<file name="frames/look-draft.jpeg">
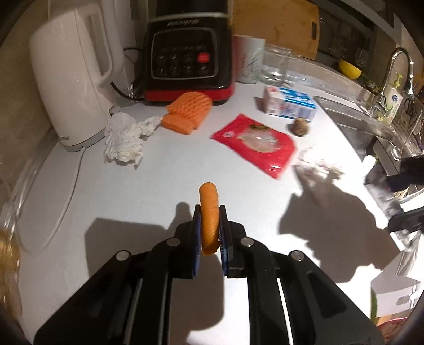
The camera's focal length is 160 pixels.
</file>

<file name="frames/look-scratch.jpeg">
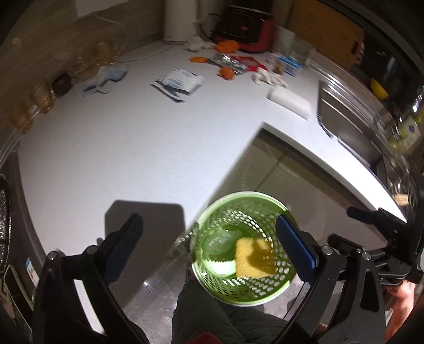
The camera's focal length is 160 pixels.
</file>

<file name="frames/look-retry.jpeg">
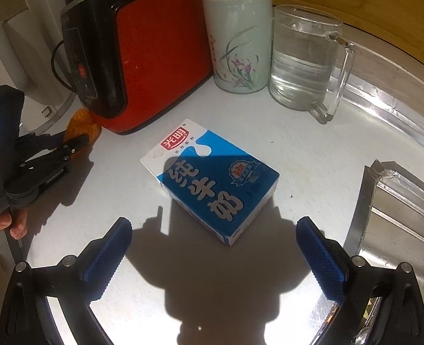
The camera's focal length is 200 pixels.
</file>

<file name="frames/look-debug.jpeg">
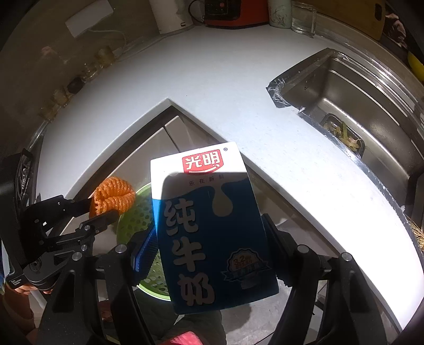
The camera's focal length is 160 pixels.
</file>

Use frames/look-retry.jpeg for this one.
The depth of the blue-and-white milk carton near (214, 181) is 15 centimetres.
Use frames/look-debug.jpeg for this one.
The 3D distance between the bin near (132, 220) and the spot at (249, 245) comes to 36 centimetres.
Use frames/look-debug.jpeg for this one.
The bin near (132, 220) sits 36 centimetres from the camera.
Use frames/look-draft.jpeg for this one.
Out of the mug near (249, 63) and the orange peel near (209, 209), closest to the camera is the orange peel.
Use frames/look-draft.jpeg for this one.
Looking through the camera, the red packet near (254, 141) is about 23 centimetres away.
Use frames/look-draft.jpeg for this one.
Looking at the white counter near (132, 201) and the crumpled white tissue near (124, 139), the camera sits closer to the white counter.
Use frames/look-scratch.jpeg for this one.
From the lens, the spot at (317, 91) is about 40 centimetres away.
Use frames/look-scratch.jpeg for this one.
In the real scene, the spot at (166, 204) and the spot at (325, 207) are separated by 39 centimetres, point to point.
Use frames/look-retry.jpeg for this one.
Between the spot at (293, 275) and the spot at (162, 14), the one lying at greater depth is the spot at (162, 14).
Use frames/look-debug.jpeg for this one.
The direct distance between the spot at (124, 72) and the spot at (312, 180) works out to 52 centimetres.
